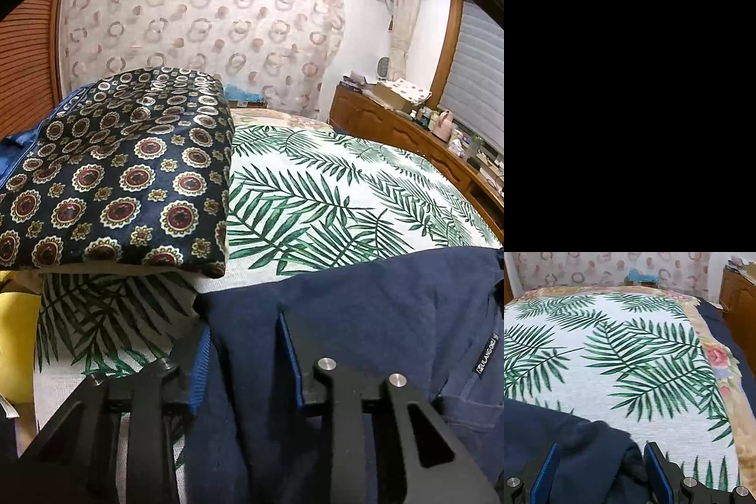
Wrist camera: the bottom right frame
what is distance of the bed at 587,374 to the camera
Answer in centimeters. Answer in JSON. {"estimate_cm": 21.7}
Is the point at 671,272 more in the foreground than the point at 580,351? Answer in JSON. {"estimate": false}
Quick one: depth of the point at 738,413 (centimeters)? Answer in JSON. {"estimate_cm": 50.7}
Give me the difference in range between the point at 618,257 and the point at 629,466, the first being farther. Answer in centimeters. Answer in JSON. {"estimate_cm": 149.1}
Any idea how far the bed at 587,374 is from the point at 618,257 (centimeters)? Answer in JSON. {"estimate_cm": 185.4}
